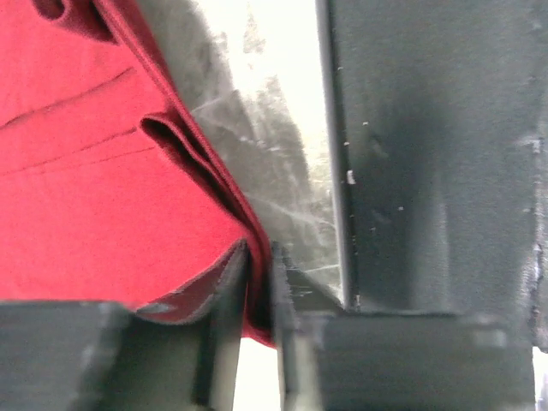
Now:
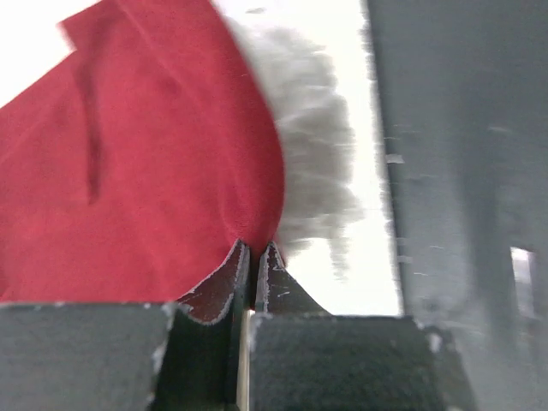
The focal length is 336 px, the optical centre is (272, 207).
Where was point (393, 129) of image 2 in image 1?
[350, 132]
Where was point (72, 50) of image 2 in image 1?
out of view
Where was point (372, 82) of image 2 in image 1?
[321, 50]
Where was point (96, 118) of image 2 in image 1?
out of view
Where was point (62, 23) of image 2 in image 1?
out of view
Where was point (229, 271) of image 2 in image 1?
on the gripper
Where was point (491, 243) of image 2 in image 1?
[489, 331]
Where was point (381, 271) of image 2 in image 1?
hidden
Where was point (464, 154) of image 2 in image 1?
[462, 184]
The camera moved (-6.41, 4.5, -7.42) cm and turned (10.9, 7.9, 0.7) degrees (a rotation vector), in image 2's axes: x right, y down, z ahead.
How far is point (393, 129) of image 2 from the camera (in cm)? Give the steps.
In image 1: (350, 132)
Lens distortion: small
Corrected for the turn = (350, 132) rotated by (-10.9, -7.9, -0.7) degrees = (301, 197)
Parallax in x = 301 - 393 = -92 px
Pixels from centre = 301 - 272 = 29 px
Depth = (focal length · move right - pixels from centre · move ahead) / parallax = (336 · (-6.41) - 29 · (-7.42)) / (-92) = (-2153.76 - (-215.18)) / (-92) = -1938.58 / (-92) = 21.1 cm
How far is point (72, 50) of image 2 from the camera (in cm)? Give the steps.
In image 1: out of view, so can't triangulate
Estimated depth ≈ 28.2 cm
